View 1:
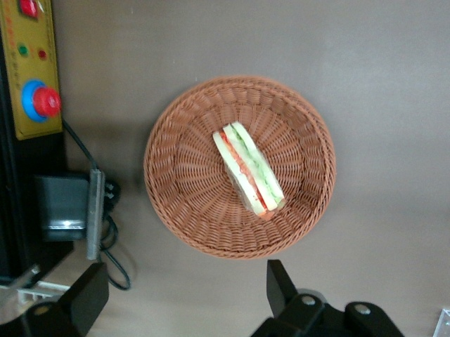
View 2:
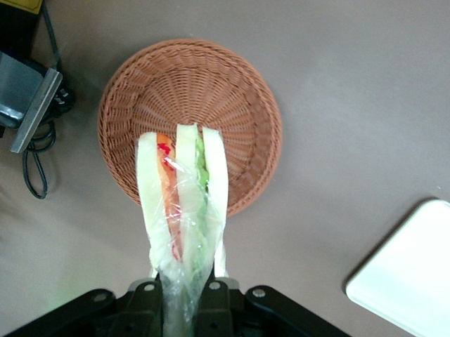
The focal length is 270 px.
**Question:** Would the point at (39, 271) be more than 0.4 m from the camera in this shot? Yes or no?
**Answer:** Yes.

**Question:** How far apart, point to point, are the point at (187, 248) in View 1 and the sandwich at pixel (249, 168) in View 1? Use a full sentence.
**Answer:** The distance of the point at (187, 248) in View 1 from the sandwich at pixel (249, 168) in View 1 is about 0.231 m.

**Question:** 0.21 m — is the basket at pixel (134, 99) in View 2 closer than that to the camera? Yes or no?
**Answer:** No.

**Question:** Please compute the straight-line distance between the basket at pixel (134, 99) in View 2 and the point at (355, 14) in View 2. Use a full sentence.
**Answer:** The straight-line distance between the basket at pixel (134, 99) in View 2 and the point at (355, 14) in View 2 is 0.367 m.

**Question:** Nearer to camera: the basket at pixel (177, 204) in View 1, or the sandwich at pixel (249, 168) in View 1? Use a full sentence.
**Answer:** Comparing the basket at pixel (177, 204) in View 1 and the sandwich at pixel (249, 168) in View 1, the smaller distance from the camera belongs to the sandwich.

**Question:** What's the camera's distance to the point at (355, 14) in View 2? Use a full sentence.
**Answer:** The point at (355, 14) in View 2 is at a depth of 0.404 m.

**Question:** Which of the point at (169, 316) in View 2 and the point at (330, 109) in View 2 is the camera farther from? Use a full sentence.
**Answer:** Comparing how far the point at (169, 316) in View 2 and the point at (330, 109) in View 2 are from the camera, the farther is the point at (330, 109) in View 2.

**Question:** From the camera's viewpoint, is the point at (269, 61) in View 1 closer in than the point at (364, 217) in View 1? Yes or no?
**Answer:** Yes.

